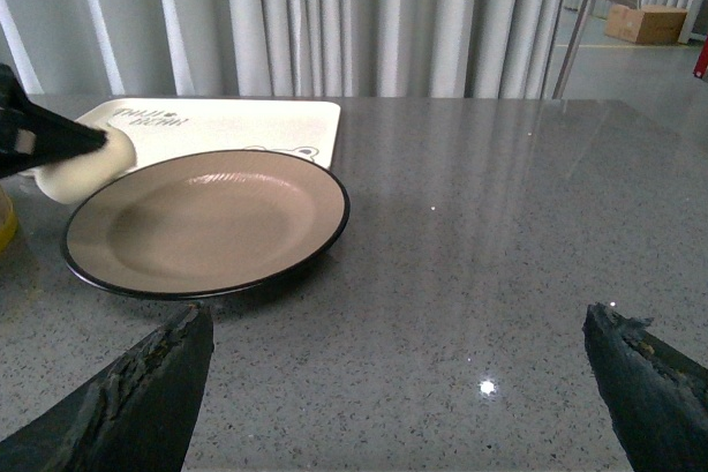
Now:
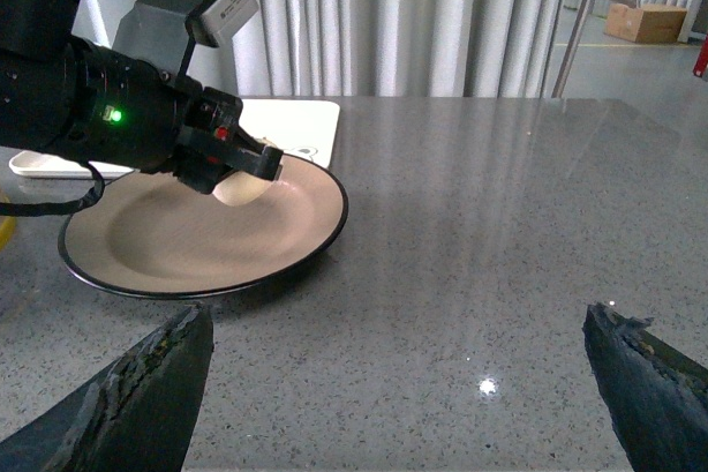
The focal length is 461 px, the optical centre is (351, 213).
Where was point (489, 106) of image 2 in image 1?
[490, 107]
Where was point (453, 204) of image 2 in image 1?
[454, 205]
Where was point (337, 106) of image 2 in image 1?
[338, 107]
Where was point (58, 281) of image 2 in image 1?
[59, 280]
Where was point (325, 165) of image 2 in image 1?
[326, 166]
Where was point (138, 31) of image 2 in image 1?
moved
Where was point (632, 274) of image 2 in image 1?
[633, 275]
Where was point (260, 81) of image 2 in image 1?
[260, 81]
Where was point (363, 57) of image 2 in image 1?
[364, 57]
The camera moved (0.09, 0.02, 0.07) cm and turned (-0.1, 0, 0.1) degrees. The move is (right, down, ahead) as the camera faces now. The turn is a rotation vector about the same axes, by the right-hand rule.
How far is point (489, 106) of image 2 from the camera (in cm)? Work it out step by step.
In image 1: (490, 107)
Lens distortion: small
Corrected for the turn = (490, 107) rotated by (0.1, 0, -0.1) degrees = (490, 106)
Shift in x = 490 - 489 = 1 px, too small to triangulate
Depth by eye ≈ 73.3 cm
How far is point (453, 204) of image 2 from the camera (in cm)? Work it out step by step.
In image 1: (454, 205)
Lens distortion: small
Corrected for the turn = (454, 205) rotated by (0.1, 0, -0.1) degrees = (454, 204)
Shift in x = 454 - 453 = 1 px, too small to triangulate
Depth by eye ≈ 47.2 cm
